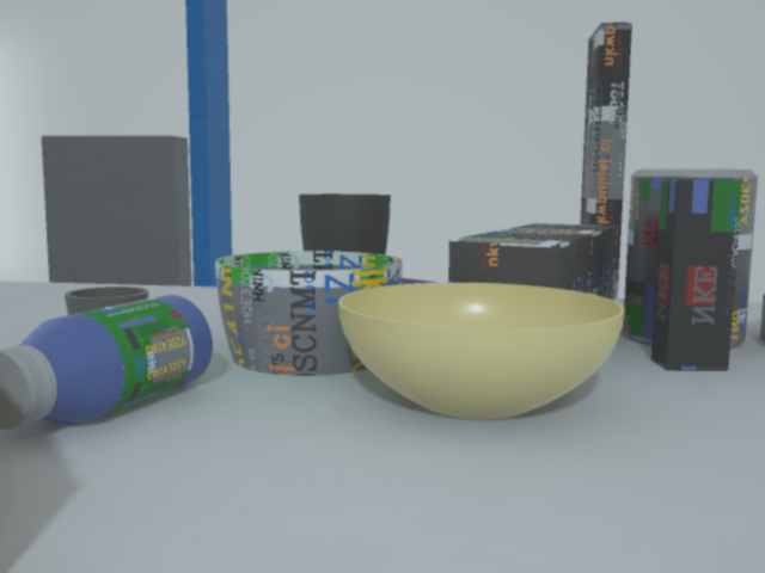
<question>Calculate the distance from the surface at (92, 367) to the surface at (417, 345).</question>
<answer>12.9 cm</answer>
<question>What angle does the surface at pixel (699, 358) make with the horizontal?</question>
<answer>90 deg</answer>
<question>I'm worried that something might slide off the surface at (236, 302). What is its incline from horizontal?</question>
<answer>84 deg</answer>
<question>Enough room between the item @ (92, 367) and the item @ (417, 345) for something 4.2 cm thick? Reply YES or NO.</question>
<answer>YES</answer>
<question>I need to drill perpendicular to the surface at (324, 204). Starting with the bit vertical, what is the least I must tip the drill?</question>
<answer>88 deg</answer>
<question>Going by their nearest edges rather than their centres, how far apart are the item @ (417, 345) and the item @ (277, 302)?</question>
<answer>0.7 cm</answer>
